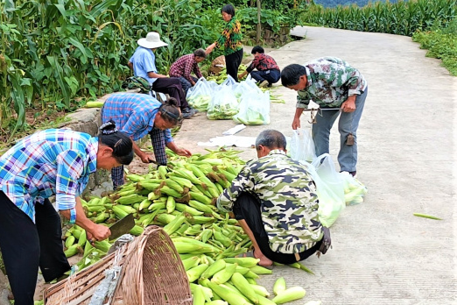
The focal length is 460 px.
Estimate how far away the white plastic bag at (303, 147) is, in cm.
521.9
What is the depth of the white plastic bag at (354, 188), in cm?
477.3
